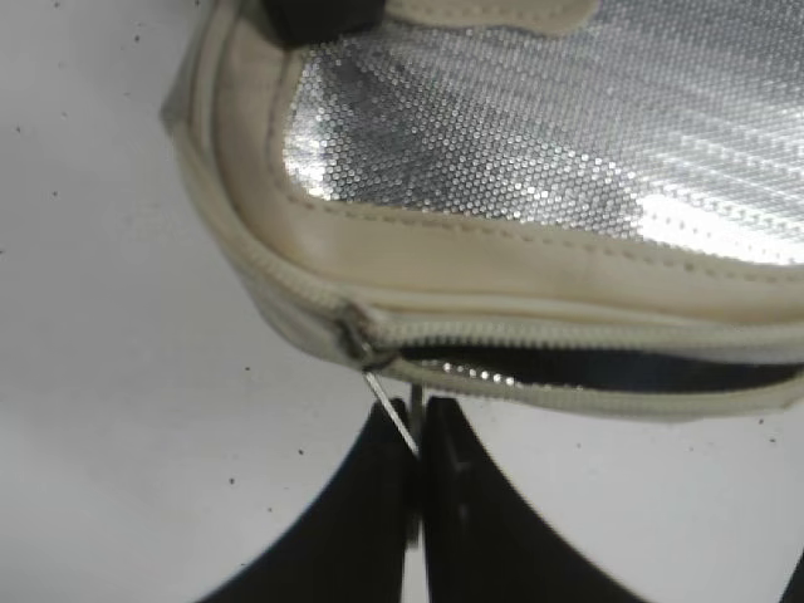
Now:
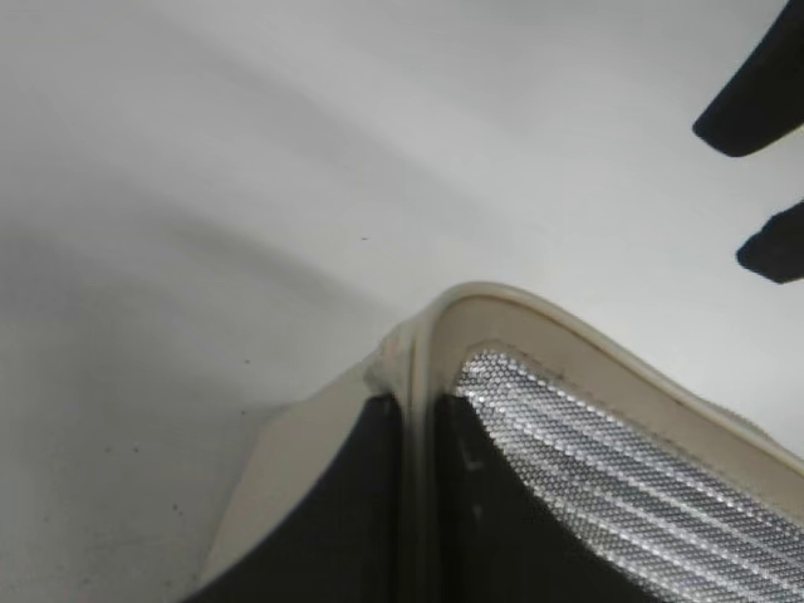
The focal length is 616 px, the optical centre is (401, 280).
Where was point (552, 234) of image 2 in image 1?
out of view
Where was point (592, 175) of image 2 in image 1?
out of view
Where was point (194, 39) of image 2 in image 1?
out of view
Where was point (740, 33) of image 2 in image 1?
out of view
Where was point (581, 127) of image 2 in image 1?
out of view
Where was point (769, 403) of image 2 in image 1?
out of view
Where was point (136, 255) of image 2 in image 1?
out of view
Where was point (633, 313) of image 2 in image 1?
out of view
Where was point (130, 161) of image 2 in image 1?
out of view
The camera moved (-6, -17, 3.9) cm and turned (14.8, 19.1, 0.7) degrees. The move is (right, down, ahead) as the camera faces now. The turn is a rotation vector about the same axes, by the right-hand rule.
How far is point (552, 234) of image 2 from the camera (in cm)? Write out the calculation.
Match in image 1: out of view, so can't triangulate
Depth by eye ≈ 30.8 cm
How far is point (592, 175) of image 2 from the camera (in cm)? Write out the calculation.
Match in image 1: out of view, so can't triangulate
Depth by eye ≈ 32.9 cm
